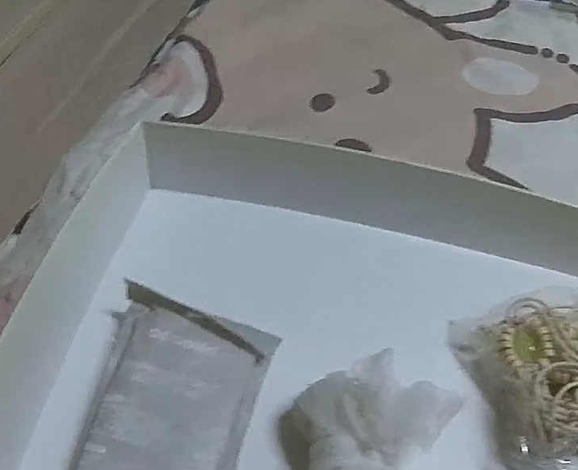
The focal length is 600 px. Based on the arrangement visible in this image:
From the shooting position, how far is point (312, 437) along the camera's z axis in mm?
236

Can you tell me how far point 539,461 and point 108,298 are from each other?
0.777 ft

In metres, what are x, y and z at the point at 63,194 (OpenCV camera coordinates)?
(-0.135, -0.029, 0.343)

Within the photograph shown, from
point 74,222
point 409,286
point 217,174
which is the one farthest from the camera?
point 217,174

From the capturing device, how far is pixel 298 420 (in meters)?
0.247

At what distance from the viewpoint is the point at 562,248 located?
326 mm

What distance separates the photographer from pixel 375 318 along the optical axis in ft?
1.012

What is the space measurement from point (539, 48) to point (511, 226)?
257mm

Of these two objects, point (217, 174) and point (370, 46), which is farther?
point (370, 46)

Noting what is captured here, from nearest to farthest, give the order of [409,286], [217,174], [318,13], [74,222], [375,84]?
[74,222] → [409,286] → [217,174] → [375,84] → [318,13]

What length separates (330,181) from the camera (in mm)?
339

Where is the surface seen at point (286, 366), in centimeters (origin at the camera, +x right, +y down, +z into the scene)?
(-0.1, 6.4, 28.7)

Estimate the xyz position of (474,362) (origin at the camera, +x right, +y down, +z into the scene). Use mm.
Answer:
(94, 63, 289)

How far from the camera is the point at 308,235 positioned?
1.135ft

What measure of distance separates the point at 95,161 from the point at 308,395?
8.03 inches

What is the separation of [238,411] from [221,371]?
20mm

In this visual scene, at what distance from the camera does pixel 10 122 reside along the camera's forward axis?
1.464ft

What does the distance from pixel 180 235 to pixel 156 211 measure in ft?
0.082

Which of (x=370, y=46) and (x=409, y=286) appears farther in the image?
(x=370, y=46)

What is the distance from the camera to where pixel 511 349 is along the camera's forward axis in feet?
0.875

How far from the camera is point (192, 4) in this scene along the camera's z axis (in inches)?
22.36

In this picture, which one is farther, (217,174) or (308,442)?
(217,174)

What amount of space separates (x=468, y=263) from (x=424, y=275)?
0.030 meters
